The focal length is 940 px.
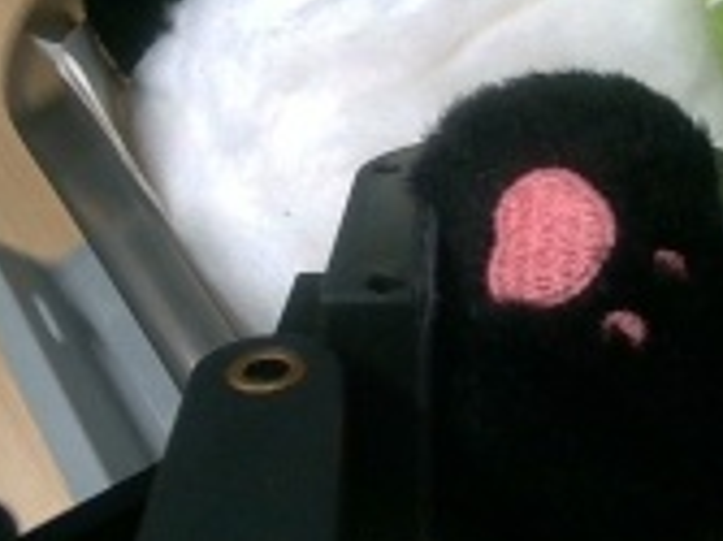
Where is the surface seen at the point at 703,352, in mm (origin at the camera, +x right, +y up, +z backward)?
(28, -7, -75)

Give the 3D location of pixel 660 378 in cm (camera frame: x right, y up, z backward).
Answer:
(2.4, -0.9, -7.4)

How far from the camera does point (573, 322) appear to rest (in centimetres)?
7.3

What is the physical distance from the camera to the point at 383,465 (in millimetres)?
75

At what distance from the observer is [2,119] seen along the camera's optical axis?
340mm

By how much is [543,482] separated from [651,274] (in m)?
0.019

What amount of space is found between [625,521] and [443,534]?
15 mm

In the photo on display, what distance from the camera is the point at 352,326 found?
7.0 centimetres

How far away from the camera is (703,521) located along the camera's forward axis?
0.251ft

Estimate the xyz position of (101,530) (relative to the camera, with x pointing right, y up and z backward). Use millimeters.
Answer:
(-17, -17, -66)

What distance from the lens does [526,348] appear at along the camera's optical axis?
0.242ft

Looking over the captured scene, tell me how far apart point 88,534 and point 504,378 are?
0.031 m

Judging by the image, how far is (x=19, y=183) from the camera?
0.325 meters

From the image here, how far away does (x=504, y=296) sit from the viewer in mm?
74

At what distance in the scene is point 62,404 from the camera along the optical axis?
0.880ft
